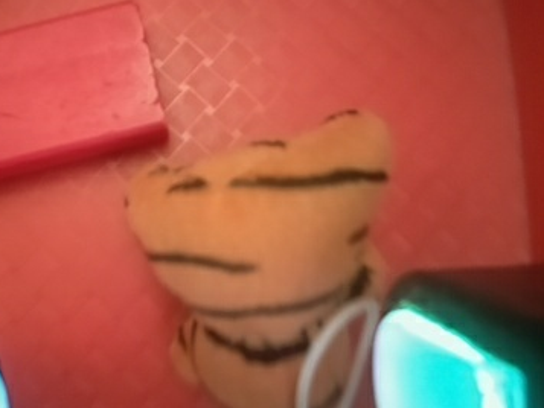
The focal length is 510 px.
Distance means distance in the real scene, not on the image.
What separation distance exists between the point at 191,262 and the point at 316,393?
3.1 cm

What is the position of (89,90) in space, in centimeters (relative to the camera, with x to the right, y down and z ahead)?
(-3.7, -2.3, 9.8)

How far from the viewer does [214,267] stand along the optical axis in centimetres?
7.9

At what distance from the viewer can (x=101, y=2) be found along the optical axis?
113 mm

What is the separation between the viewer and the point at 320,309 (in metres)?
0.083

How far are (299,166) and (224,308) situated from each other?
26 millimetres

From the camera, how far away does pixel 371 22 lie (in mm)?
125

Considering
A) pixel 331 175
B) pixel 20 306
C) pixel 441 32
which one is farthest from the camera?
pixel 441 32

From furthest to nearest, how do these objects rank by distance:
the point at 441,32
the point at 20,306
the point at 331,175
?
the point at 441,32
the point at 20,306
the point at 331,175

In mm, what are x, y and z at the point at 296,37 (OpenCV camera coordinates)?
(6, -40, 122)

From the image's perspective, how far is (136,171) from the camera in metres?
0.113

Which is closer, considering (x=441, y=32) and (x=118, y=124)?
(x=118, y=124)

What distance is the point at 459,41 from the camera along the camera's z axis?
12.9cm

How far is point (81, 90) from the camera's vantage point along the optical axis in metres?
0.098

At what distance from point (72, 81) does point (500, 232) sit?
4.17 inches

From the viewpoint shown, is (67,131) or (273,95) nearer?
(67,131)

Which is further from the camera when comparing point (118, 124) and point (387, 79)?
point (387, 79)

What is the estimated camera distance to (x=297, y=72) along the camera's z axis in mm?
121

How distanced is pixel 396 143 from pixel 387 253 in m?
0.026

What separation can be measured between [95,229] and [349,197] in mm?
60

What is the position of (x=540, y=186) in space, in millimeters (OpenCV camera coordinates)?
(64, -4, 127)

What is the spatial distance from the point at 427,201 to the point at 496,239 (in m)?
0.020

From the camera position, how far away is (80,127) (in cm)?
9.8
